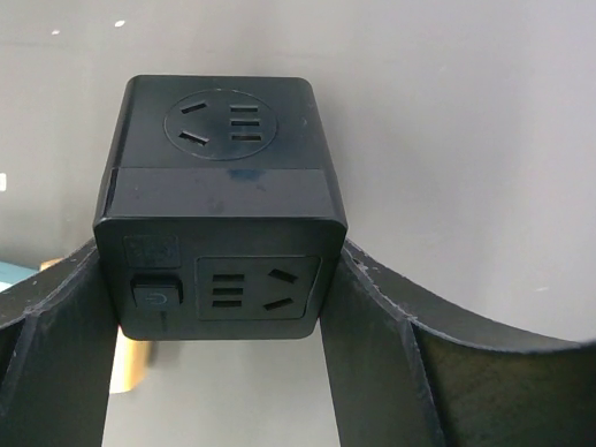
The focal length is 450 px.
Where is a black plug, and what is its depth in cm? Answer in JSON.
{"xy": [220, 225], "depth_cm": 10.3}
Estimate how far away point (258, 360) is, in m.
0.179
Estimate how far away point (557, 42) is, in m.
0.167
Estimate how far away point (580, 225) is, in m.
0.162
